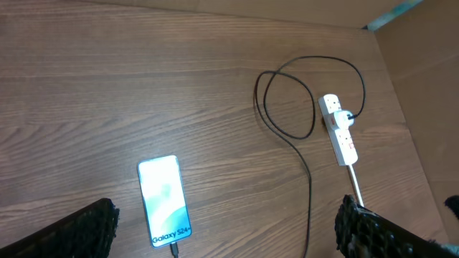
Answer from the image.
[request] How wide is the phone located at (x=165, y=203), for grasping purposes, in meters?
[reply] About 0.073 m, judging by the image.
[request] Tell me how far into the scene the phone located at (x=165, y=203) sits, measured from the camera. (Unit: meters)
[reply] 0.440 m.
